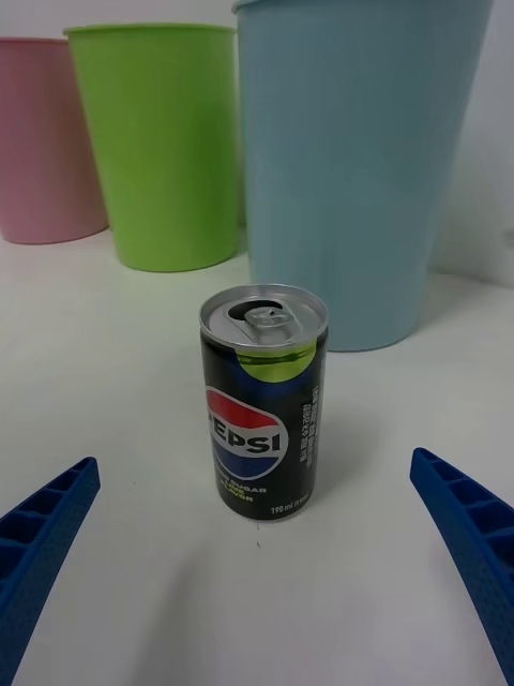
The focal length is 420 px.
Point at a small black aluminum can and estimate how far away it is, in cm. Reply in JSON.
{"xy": [263, 399], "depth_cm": 16.3}
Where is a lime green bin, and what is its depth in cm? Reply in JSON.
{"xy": [160, 145], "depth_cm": 39.0}
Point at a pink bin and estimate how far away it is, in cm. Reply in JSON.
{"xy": [43, 140], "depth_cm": 48.7}
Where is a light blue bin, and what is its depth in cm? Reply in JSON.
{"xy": [353, 161], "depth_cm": 24.9}
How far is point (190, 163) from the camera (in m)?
0.405
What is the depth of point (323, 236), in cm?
27.8
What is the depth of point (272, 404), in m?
0.165
